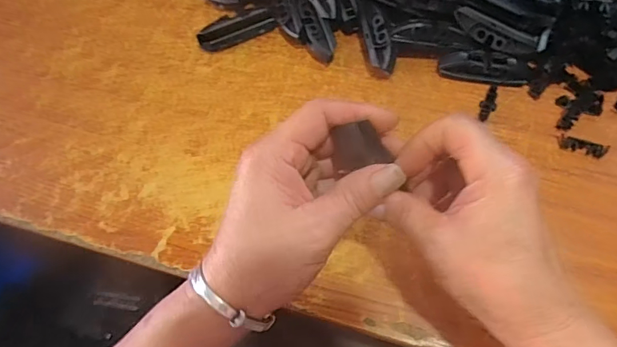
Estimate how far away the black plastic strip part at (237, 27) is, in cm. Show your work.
Edge pixels: (198, 43), (273, 14)
Physical span ≈ 7.2 cm
Span in pixels = √((273 − 198)² + (43 − 14)²) = 80 px
Focal length ≈ 450 px
Distance = focal length × physical span / span in pixels = 450 × 7.2 / 80 = 40.5 cm
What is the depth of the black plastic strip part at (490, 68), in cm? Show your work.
Edge pixels: (438, 61), (532, 73)
Physical span ≈ 7.9 cm
Span in pixels = √((532 − 438)² + (73 − 61)²) = 95 px
Distance = focal length × physical span / span in pixels = 450 × 7.9 / 95 = 37.4 cm
